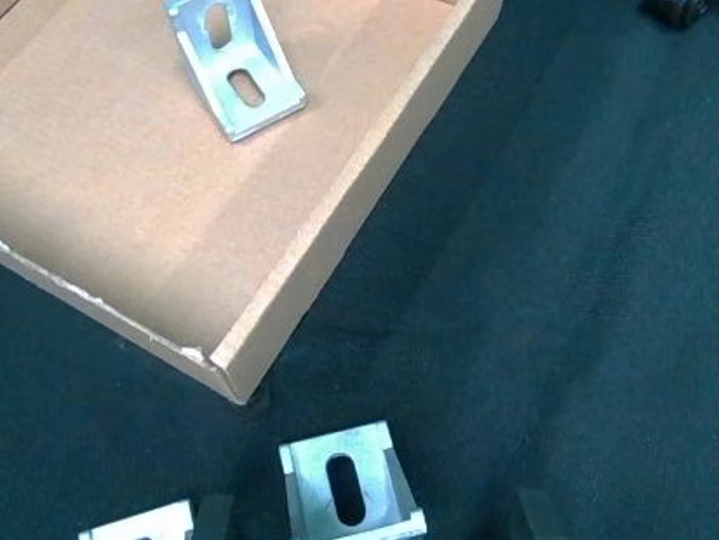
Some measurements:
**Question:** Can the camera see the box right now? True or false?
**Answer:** True.

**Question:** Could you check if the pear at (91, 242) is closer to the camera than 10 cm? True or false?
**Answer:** Not in this picture.

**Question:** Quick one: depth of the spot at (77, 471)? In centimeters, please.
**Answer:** 21.7 cm.

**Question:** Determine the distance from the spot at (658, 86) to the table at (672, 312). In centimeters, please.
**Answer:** 10.2 cm.

